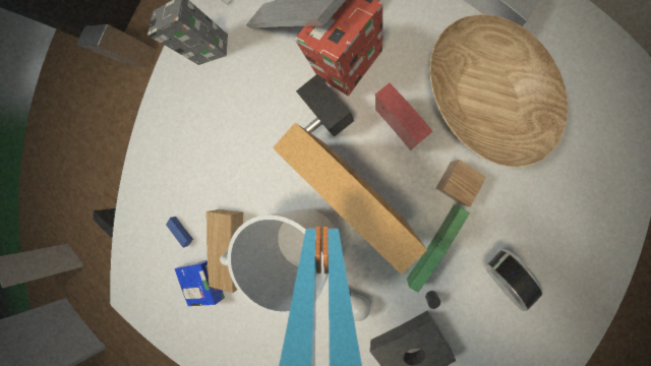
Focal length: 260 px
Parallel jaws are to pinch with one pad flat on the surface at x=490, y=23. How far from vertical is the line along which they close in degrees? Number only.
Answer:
63
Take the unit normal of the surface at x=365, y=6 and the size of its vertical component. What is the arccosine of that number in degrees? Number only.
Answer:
0
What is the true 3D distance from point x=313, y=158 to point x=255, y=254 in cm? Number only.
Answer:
15.1
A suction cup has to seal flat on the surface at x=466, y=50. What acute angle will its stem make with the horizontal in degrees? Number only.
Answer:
48
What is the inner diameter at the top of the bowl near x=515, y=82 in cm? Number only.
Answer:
19.3
